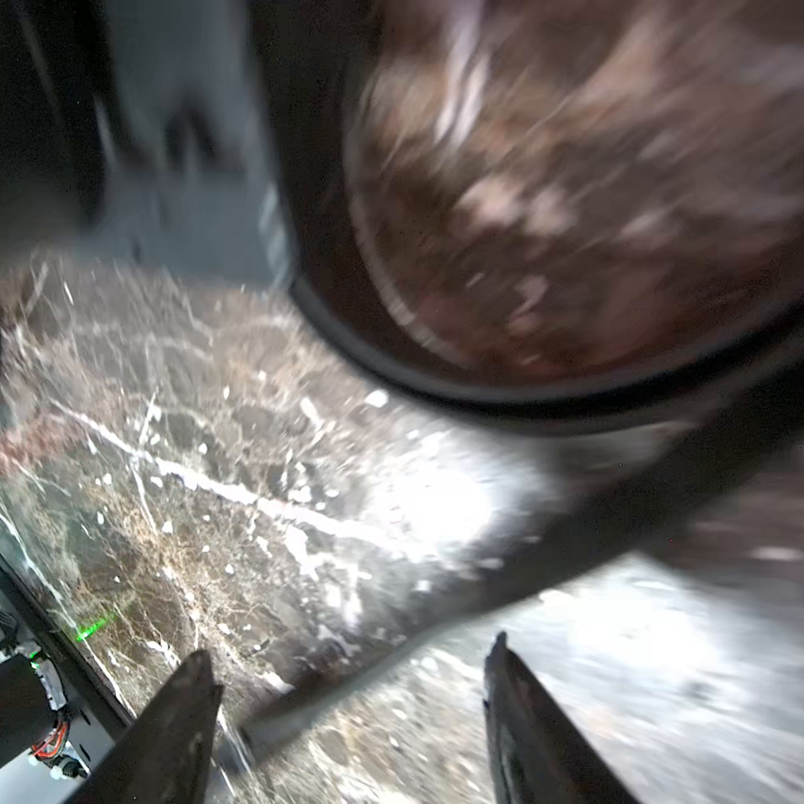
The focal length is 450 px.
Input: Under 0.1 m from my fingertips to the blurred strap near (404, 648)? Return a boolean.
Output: true
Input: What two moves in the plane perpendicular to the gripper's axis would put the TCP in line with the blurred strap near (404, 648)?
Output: right: 0.019 m / down: 0.051 m
